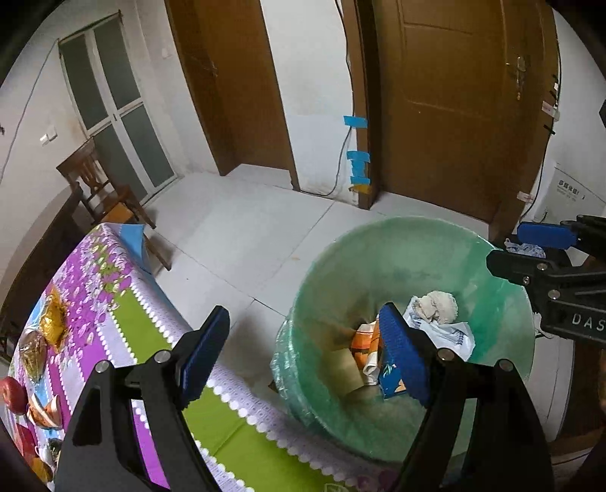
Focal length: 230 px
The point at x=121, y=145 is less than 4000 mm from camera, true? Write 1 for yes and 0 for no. 1
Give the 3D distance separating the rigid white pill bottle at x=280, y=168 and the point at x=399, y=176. Not in this picture
